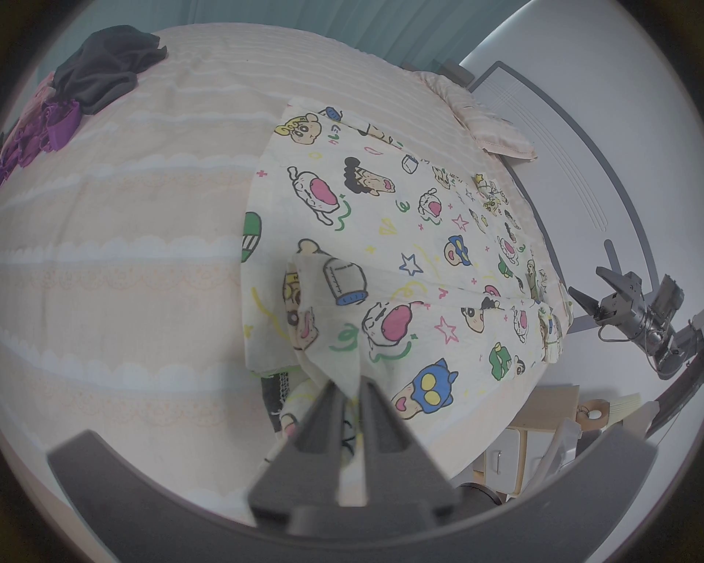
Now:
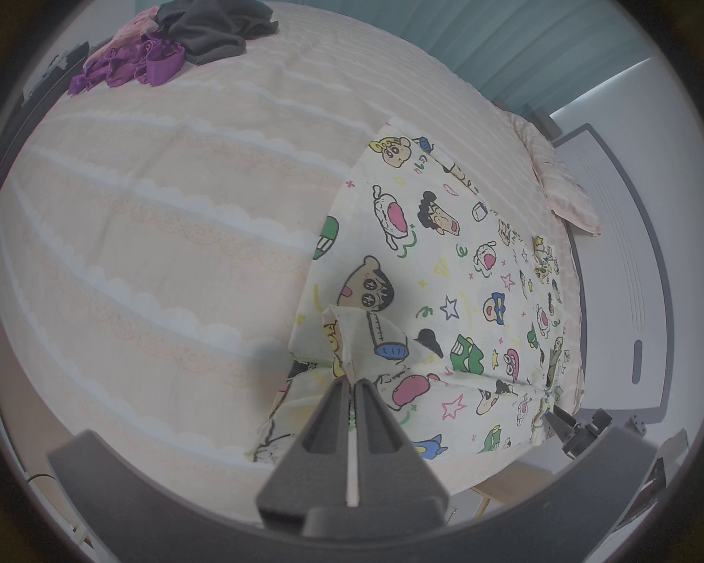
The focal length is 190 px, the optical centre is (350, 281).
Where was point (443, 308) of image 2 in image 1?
[403, 267]
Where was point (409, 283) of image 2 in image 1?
[356, 253]
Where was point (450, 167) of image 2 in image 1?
[366, 129]
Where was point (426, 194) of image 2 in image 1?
[347, 160]
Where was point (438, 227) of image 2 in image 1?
[370, 189]
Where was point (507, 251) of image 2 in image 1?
[450, 194]
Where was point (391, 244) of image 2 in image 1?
[324, 220]
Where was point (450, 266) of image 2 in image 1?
[395, 223]
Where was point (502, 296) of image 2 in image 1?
[459, 238]
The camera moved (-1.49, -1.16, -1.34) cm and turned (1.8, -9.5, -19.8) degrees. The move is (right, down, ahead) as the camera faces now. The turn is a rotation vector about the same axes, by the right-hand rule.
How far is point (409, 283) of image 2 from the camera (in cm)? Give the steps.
Match in image 1: (356, 253)
Lens distortion: small
With the camera's turn undone = (356, 253) rotated by (-1.8, 9.5, 19.8) degrees = (396, 268)
Disparity in y = 268 - 283 = -15 px
Pixels from centre = 268 - 281 = -13 px
Depth = (focal length * move down - pixels from centre * move ahead) / disparity = (190 * (-1.16) - (-13) * (-1.34)) / (-15) = (-220.4 - 17.42) / (-15) = -237.82 / (-15) = 15.9 cm
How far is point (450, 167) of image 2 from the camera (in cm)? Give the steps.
Match in image 1: (366, 129)
Lens distortion: too large to triangulate
Depth by eye ~ 19.0 cm
